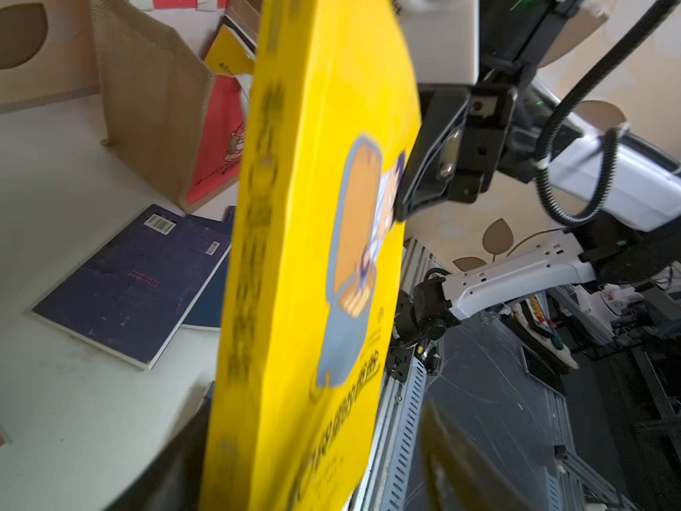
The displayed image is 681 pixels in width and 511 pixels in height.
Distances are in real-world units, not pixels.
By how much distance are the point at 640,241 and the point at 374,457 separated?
0.447m

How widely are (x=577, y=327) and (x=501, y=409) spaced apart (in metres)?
0.761

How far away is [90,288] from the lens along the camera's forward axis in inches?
13.62

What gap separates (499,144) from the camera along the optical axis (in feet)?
0.609

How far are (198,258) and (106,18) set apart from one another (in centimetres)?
30.6

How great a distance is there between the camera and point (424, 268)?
789 mm

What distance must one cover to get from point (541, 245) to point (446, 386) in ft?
1.036

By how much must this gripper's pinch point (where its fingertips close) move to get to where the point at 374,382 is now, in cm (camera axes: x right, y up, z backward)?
(2.4, -1.4, -6.1)

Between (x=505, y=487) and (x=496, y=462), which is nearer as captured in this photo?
(x=505, y=487)

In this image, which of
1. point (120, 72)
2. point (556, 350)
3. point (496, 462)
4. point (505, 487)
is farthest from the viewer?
point (556, 350)

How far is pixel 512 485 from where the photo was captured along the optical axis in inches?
22.11

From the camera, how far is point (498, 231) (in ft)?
2.445

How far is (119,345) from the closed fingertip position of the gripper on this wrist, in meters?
0.349

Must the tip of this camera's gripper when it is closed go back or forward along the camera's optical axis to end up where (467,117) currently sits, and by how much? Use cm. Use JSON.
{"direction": "forward", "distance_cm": 8.4}

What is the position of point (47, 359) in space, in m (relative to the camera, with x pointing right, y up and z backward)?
(-0.334, -0.111, -0.303)

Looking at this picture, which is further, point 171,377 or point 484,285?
point 484,285

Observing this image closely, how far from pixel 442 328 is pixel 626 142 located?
332 mm

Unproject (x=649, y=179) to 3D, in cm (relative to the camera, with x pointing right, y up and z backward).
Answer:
(31.8, 7.4, -31.5)

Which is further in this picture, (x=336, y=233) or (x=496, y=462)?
(x=496, y=462)

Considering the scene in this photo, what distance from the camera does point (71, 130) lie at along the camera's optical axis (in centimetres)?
45.0

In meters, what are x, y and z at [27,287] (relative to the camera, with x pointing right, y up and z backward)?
(-0.383, -0.036, -0.323)

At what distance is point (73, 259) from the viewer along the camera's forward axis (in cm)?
36.2

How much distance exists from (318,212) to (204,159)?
45.4 cm

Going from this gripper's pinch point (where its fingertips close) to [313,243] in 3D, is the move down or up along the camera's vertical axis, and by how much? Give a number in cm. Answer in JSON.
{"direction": "up", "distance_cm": 5.3}

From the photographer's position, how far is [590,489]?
2.175 ft

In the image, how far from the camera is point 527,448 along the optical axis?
2.083ft

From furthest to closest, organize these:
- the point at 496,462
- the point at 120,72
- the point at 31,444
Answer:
the point at 496,462, the point at 120,72, the point at 31,444
